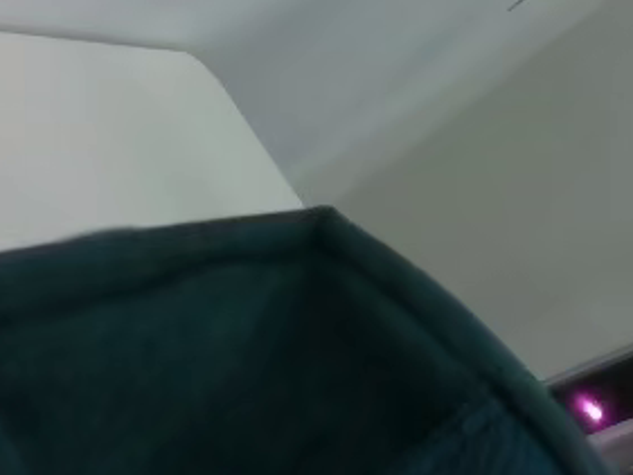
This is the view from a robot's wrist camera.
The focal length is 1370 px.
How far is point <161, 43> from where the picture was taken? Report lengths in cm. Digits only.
77.6

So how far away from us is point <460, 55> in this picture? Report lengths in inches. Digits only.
51.9

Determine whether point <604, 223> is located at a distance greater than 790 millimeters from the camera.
Yep.

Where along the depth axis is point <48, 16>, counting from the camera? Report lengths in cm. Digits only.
65.2

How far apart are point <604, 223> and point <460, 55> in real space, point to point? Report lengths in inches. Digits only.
15.7

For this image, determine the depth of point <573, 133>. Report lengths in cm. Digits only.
161.5

